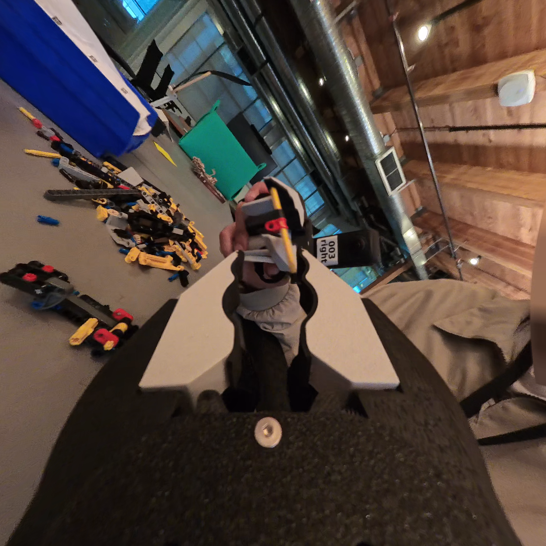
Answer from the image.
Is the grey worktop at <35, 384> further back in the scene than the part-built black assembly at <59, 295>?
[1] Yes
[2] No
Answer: [2] No
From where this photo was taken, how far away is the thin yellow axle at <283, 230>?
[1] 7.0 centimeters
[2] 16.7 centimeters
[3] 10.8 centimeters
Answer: [2] 16.7 centimeters
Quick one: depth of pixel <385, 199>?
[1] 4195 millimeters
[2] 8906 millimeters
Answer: [1] 4195 millimeters
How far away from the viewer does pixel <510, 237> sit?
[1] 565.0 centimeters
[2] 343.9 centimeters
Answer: [2] 343.9 centimeters
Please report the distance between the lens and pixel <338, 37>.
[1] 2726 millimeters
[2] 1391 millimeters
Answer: [1] 2726 millimeters
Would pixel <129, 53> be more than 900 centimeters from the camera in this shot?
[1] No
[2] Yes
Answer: [1] No
